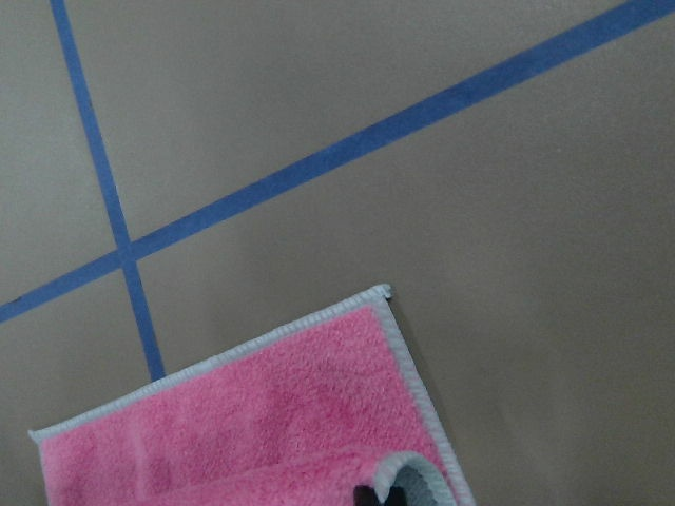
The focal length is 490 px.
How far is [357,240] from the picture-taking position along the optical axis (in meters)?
0.205

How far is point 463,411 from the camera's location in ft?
0.618

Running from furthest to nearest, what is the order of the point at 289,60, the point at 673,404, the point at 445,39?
the point at 289,60 → the point at 445,39 → the point at 673,404

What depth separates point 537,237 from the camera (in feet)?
0.582

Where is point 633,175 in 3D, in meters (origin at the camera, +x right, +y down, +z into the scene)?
(0.101, -0.026, 0.165)

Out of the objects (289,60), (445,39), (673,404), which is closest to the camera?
(673,404)

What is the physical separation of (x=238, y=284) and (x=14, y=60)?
0.685 feet

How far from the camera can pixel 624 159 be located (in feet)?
0.546

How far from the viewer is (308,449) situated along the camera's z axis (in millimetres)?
214

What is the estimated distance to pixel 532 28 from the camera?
178 millimetres

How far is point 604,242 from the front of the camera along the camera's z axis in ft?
0.554

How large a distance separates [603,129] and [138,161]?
21.3 centimetres

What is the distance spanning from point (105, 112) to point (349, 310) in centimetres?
17.3

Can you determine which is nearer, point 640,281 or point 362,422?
point 640,281

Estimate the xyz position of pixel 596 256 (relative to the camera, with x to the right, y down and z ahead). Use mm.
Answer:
(90, 2, 170)

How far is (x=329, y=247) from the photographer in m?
0.210

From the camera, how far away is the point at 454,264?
189 millimetres

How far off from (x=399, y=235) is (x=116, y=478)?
20.1 centimetres

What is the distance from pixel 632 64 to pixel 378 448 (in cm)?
17.1

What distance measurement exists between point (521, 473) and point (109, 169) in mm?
243

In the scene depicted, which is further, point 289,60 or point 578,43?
point 289,60

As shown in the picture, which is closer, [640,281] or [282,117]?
[640,281]

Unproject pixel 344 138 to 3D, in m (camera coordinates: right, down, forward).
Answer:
(0.003, -0.048, 0.207)
